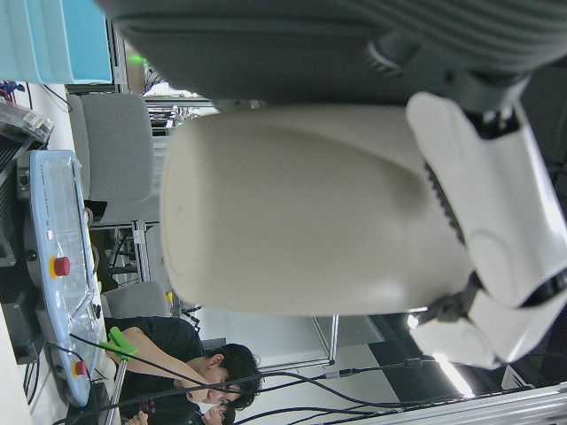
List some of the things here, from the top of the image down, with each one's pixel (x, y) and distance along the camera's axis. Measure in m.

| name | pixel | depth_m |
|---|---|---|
| light blue plastic bin | [54, 41] | 0.408 |
| gray office chair | [112, 133] | 1.626 |
| light blue control panel | [59, 260] | 0.608 |

